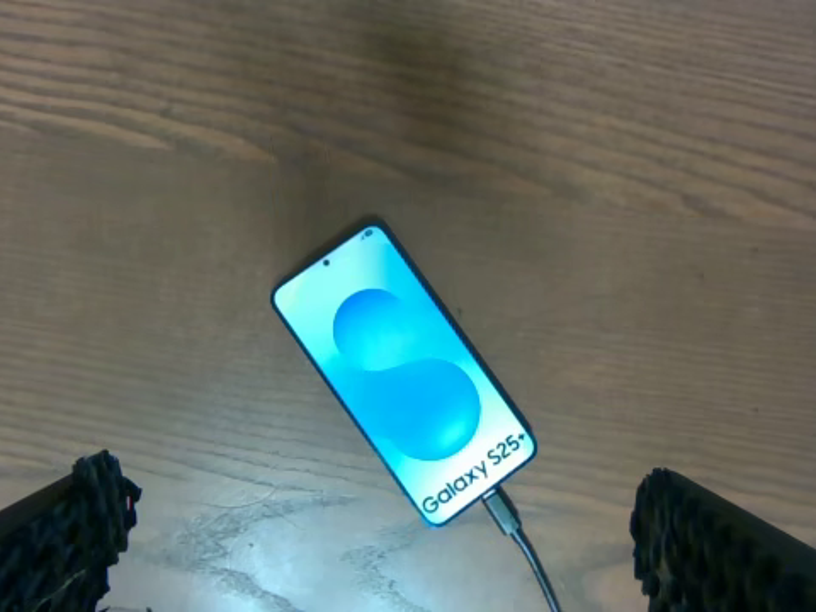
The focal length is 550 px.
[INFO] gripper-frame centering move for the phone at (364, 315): 0.01 metres left, 0.06 metres down
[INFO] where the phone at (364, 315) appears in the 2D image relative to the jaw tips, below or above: above
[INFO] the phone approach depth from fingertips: 0.20 metres
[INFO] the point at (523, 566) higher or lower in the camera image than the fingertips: lower
